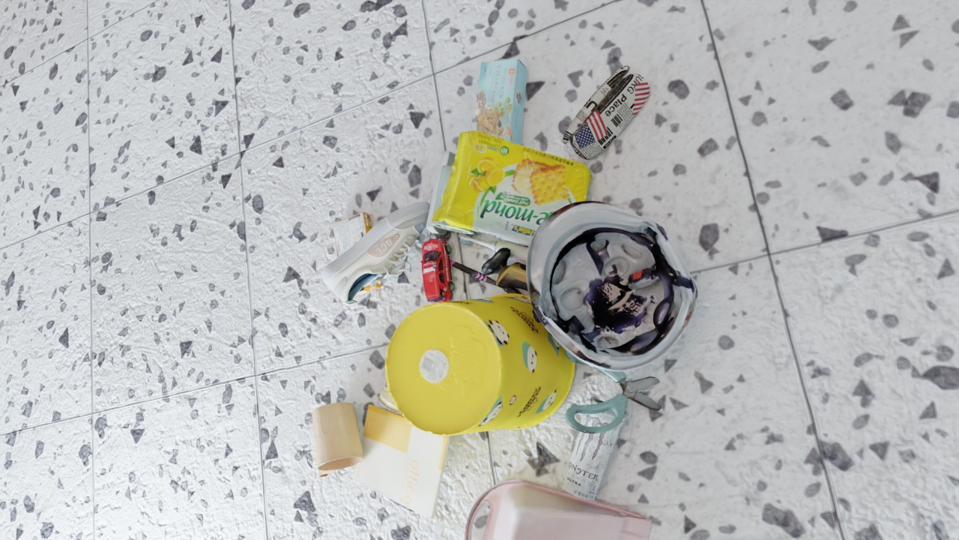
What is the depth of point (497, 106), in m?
1.208
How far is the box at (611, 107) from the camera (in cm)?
114.4
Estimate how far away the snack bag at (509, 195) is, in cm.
113.2
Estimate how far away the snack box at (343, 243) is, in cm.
133.6
